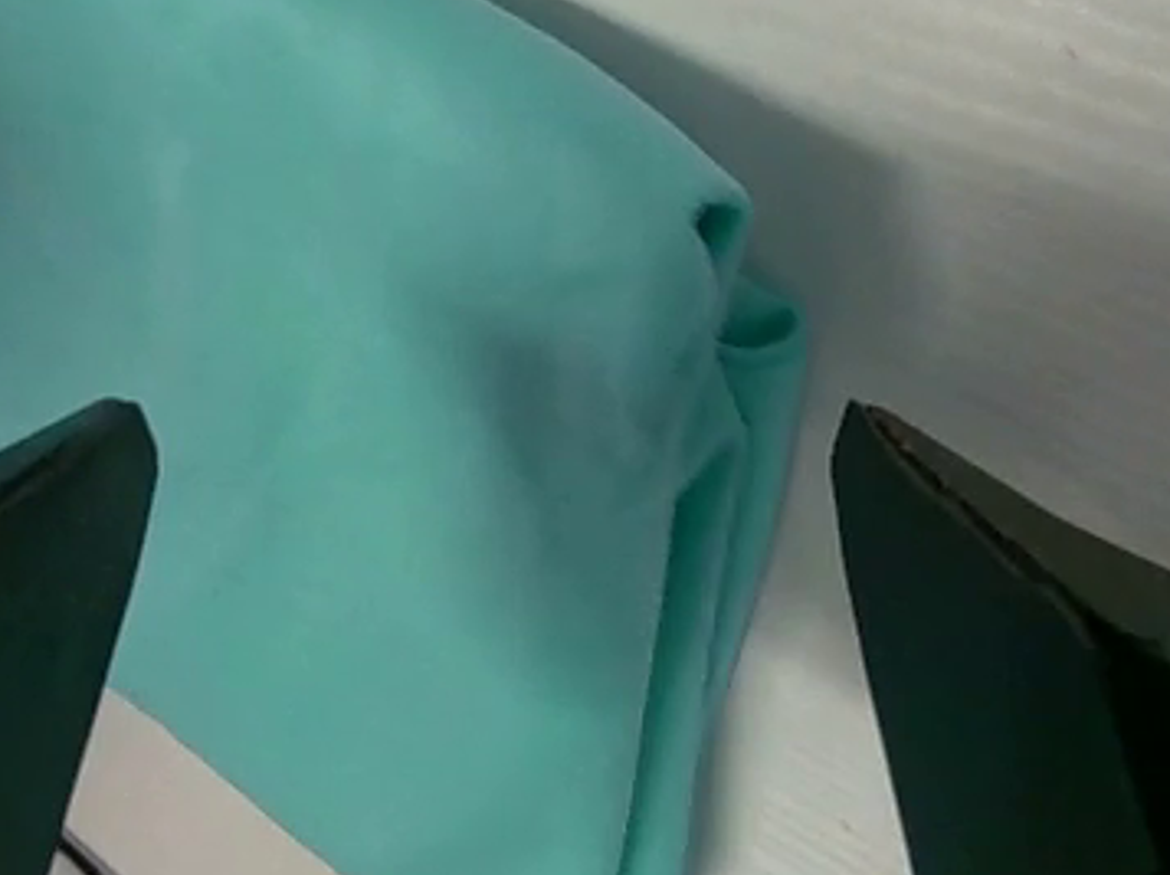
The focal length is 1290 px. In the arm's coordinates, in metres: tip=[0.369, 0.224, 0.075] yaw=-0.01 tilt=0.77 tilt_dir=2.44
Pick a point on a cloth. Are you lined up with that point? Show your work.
Cloth: at (198, 155)
Going straight down, the gripper lands at: (614, 352)
Gap right in the image: about -0.097 m
Gap up in the image: about 0.003 m
Image right, in the arm's axes = (cos(yaw), sin(yaw)) = (cos(-0.01), sin(-0.01)) = (1.000, -0.010)
Image up, in the arm's axes = (-sin(yaw), cos(yaw)) = (0.010, 1.000)
Move = gap right * image right + gap up * image up = -0.097 * (1.000, -0.010) + 0.003 * (0.010, 1.000) = (-0.097, 0.004) m
Goal = tip + move = (0.369, 0.224) + (-0.097, 0.004) = (0.272, 0.228) m
Length of the move = sqrt((-0.097)^2 + 0.004^2) = 0.097 m
Lined up (within 0.02 m)? 0.097 >= 0.02, so no
